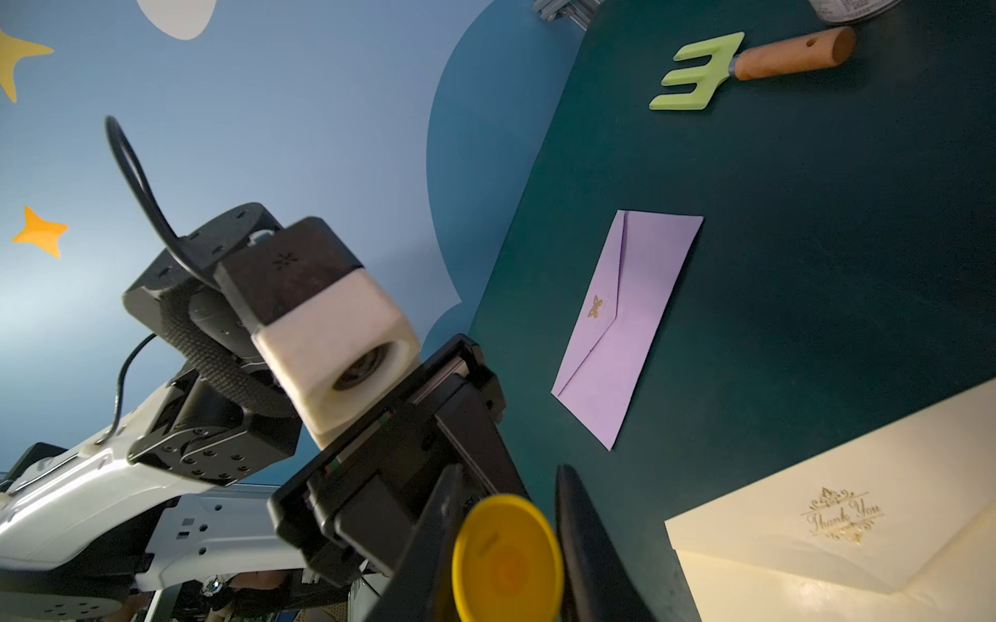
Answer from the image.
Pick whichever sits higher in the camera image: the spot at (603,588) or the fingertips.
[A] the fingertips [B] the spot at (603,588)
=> A
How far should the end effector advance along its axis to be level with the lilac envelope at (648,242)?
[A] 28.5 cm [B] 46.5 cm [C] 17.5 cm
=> A
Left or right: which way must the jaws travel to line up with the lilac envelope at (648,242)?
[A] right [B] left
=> A
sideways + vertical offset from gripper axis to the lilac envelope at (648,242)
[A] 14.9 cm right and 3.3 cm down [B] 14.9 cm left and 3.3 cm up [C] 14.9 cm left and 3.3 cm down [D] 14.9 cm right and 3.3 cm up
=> A
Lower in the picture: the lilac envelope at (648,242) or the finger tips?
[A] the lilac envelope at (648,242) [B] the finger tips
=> B
